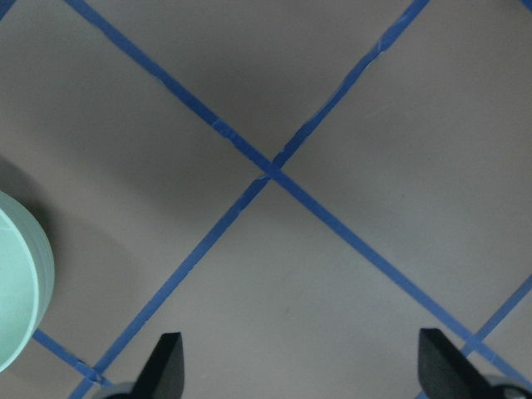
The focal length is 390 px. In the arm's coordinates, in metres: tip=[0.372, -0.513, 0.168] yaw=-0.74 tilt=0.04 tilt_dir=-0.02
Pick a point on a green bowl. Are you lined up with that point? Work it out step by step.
Green bowl: at (27, 293)
Spot straight below the gripper: (278, 253)
Error right in the image: about -0.201 m
Error up in the image: about -0.025 m
Image right, in the arm's axes = (cos(yaw), sin(yaw)) = (cos(-0.74), sin(-0.74)) = (0.738, -0.674)
Image up, in the arm's axes = (-sin(yaw), cos(yaw)) = (0.674, 0.738)
Move = error right * image right + error up * image up = -0.201 * (0.738, -0.674) + (-0.025) * (0.674, 0.738) = (-0.165, 0.117) m
Goal = tip + move = (0.372, -0.513) + (-0.165, 0.117) = (0.207, -0.396) m
Length of the move = sqrt((-0.165)^2 + 0.117^2) = 0.202 m
Lined up (within 0.02 m)? 0.202 >= 0.02, so no
